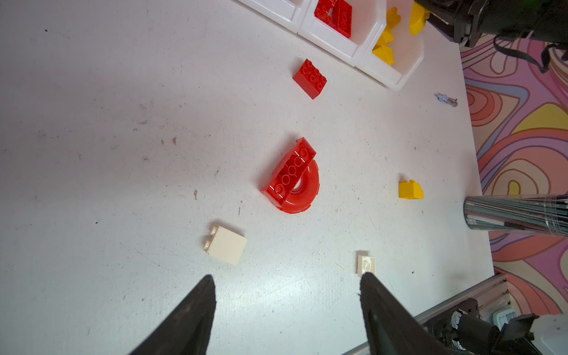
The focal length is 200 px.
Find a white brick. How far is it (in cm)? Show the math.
Location: (227, 249)
Endpoints: (208, 237), (242, 253)
Size in pixels = √((242 - 208)² + (253 - 237)²) = 38 px
Physical size ≈ 4.4 cm
Distance from the camera = focal length · physical size / size in pixels = 200 · 4.4 / 38 = 23.2 cm
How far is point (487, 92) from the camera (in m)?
0.628
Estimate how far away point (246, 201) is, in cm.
26.4
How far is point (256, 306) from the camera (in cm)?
25.2
